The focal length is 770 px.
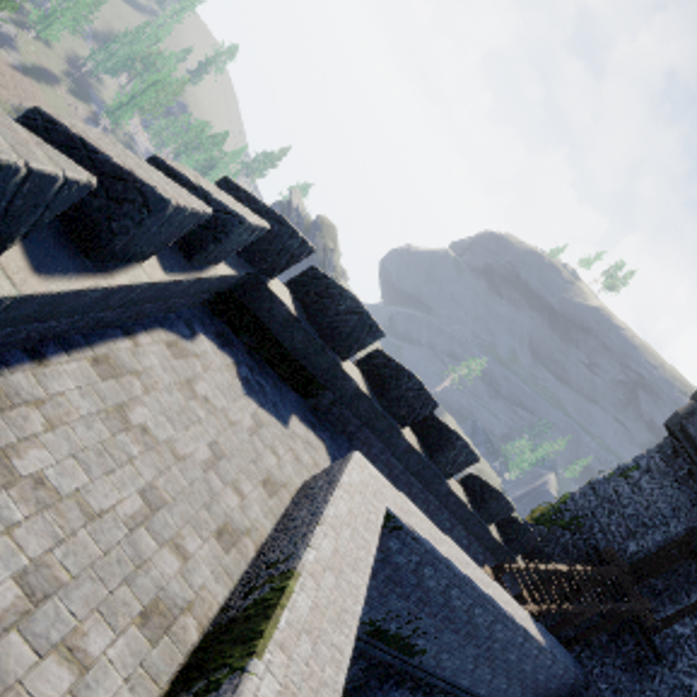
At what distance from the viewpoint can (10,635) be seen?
510 centimetres

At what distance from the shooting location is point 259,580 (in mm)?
7889

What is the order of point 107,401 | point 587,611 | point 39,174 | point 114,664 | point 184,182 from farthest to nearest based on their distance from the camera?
point 587,611 > point 184,182 > point 107,401 > point 114,664 > point 39,174

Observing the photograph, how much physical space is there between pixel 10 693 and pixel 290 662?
2048mm

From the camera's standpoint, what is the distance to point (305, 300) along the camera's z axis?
1551 cm

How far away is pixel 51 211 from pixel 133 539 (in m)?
3.04

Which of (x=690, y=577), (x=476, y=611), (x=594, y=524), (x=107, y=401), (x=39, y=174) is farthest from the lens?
(x=690, y=577)

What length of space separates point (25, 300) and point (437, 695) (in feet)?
62.2

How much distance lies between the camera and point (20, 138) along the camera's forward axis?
5246mm

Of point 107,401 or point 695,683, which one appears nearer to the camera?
point 107,401

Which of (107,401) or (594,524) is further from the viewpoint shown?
(594,524)

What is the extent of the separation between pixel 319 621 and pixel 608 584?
61.3 feet

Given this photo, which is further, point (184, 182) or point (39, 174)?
point (184, 182)

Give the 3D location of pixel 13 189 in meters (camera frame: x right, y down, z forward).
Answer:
(-1.89, -0.85, 4.91)

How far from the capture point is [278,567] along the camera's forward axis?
25.8 ft

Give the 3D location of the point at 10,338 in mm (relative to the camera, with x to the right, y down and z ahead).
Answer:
(-2793, -7, 6937)

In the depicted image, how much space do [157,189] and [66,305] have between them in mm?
1265

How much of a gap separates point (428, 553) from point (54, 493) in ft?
27.9

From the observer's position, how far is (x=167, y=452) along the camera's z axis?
8.93 m

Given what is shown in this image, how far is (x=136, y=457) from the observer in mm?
8209

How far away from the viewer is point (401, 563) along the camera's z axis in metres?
13.6

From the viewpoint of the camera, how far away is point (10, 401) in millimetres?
6899

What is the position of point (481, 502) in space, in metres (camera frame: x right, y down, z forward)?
(3.92, 4.57, 21.90)
